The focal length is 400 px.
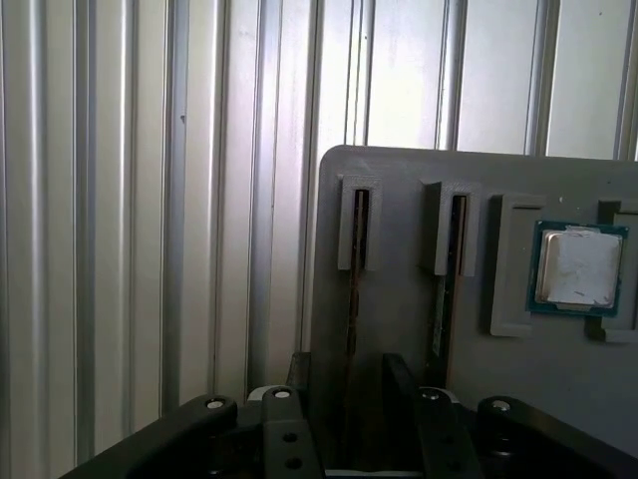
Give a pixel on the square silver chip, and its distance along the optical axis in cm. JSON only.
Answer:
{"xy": [578, 267], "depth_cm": 15.5}

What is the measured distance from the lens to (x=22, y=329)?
0.177 meters

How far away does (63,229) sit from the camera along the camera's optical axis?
0.173 metres

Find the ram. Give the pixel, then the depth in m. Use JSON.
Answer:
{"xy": [354, 299], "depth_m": 0.159}

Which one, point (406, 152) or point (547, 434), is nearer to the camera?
point (547, 434)

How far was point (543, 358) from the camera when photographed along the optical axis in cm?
17.0

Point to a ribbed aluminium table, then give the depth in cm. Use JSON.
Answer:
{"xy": [120, 199], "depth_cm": 17.2}

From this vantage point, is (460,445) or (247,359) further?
(247,359)

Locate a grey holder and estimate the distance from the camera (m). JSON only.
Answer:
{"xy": [394, 165], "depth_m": 0.164}

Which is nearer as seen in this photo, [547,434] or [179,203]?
[547,434]

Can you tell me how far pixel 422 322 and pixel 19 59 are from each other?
0.679ft

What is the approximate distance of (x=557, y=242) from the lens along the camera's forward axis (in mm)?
153

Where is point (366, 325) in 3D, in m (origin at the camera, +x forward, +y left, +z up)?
(0.169, -0.020, -0.035)

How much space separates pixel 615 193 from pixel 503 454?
0.406 feet

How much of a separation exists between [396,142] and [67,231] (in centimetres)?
15.0

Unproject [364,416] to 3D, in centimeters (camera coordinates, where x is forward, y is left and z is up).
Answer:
(17.3, -2.0, -7.6)

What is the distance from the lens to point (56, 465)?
18.3 centimetres

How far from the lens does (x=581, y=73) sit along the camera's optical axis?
0.167 m

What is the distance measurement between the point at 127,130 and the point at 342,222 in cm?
10.2

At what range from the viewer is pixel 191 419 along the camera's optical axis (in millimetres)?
96

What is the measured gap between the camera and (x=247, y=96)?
0.169 metres
